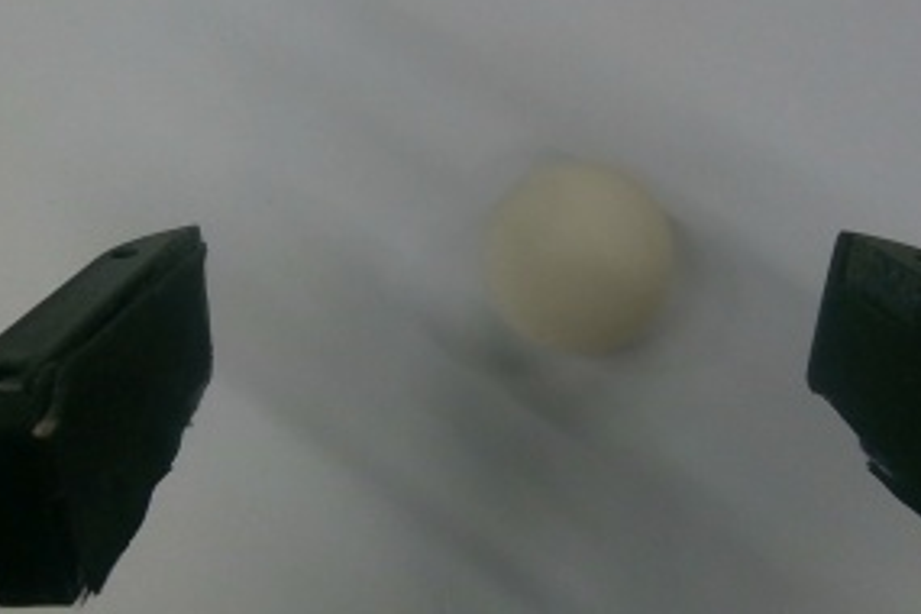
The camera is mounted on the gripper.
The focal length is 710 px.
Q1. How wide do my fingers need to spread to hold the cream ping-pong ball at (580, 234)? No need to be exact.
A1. I'd put it at 0.04 m.

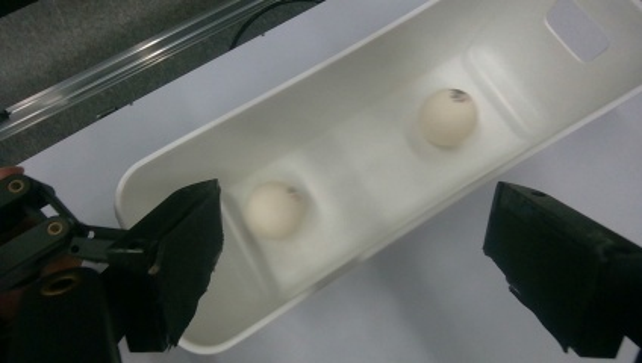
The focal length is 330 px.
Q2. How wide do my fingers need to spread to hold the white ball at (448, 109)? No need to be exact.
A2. I'd put it at 0.04 m.

